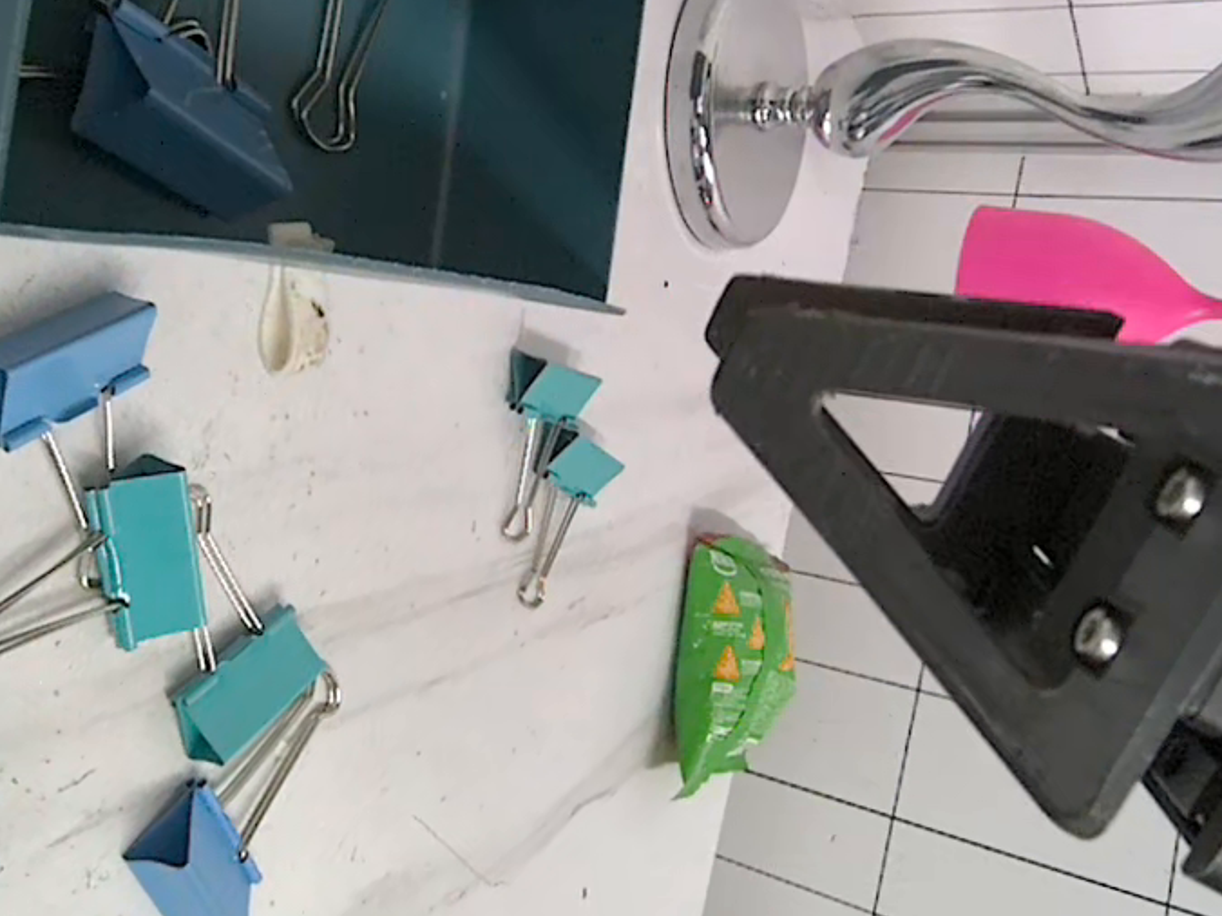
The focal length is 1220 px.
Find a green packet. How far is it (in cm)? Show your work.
Position in the image: (735, 676)
Edges: (735, 538), (735, 770)
Span in pixels = 770 - 538 = 232 px
True span ≈ 13.7 cm
Depth = focal length * true span / span in pixels = 1220 * 13.7 / 232 = 72.0 cm
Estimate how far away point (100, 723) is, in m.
0.377
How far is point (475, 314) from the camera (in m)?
0.519
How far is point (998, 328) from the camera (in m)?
0.191
